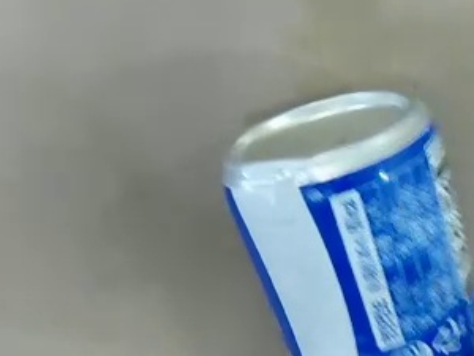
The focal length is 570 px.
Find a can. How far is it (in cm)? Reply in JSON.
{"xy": [342, 198], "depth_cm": 11.6}
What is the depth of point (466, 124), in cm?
15.5
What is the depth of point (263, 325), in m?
0.168
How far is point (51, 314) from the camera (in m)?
0.161
